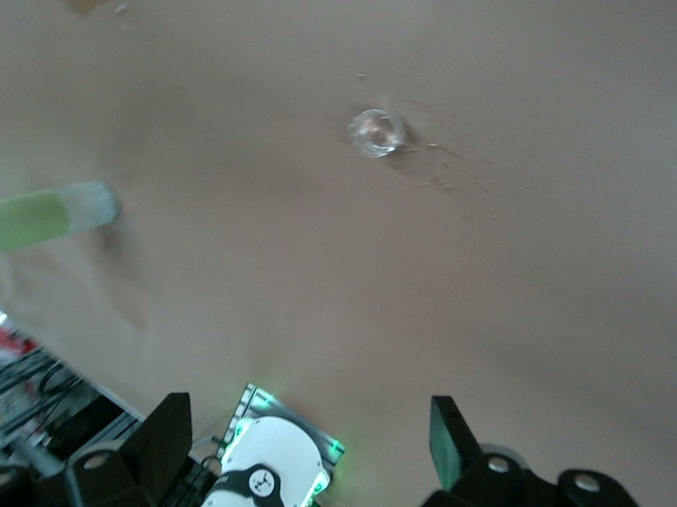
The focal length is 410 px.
> How far from the camera would you say the spot at 442,444 is? Answer in centimetres. Answer in JSON.
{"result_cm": 13.1}
> How far away from the viewer does the spot at 5,273 sit? Answer in centimetres. Answer in JSON.
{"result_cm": 84.2}
> Taking depth into account, what's the distance between the spot at 99,276 and the spot at 510,120? Answer in centimetres. Answer in JSON.
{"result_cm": 71.6}
> quick q: the spot at 99,276 under 30 centimetres from the cam? Answer in JSON.
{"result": false}
> How much distance separates the camera from the spot at 404,174? Answer in centimetres. Answer in JSON.
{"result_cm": 48.7}
> Estimate how far from the lens the spot at 592,313 is. Answer in centimetres. Answer in JSON.
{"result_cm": 46.3}
> Estimate depth: the spot at 510,120. Answer in centimetres. Answer in JSON.
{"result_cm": 42.8}
